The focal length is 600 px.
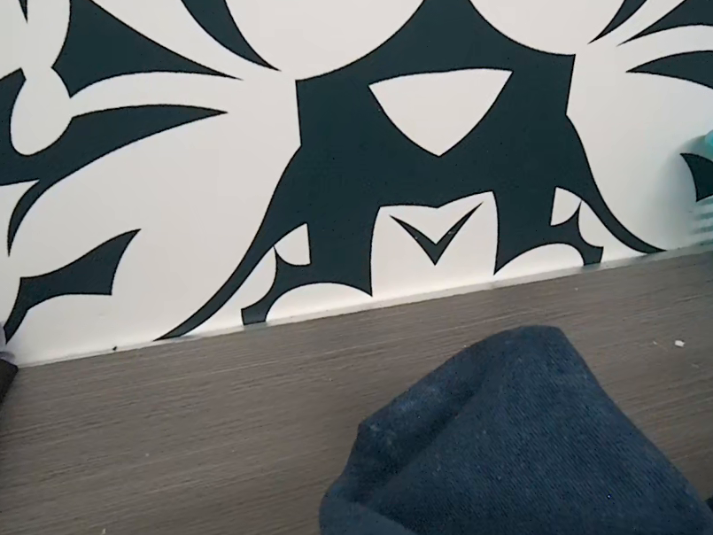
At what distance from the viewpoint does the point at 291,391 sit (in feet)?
1.435

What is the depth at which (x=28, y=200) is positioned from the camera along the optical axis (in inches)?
17.58

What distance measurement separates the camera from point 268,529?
0.345 metres

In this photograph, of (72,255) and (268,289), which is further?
(268,289)

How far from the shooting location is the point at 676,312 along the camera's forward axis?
0.501 m

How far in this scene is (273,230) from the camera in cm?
50.4

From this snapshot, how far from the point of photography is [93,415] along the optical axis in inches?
16.65

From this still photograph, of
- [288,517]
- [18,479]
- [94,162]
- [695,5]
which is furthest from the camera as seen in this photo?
[695,5]

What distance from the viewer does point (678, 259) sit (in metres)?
0.568

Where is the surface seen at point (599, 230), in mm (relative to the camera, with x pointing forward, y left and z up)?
(585, -242, 32)

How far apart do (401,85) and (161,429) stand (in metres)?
0.299

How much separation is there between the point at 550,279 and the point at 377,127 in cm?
23.1

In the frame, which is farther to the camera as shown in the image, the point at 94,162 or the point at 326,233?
the point at 326,233

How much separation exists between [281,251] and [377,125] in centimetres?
12.7

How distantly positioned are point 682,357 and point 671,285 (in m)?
0.096

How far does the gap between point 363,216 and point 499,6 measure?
18.4 cm

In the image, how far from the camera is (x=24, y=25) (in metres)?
0.397

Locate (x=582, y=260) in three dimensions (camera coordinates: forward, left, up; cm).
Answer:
(59.8, -23.1, 0.5)

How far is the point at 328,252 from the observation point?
526 millimetres

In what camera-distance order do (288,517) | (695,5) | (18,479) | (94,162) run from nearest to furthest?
(288,517)
(18,479)
(94,162)
(695,5)

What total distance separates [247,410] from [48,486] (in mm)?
132

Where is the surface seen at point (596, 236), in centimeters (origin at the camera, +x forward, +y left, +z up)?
(58.9, -24.1, 2.7)

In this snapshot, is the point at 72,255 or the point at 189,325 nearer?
the point at 72,255
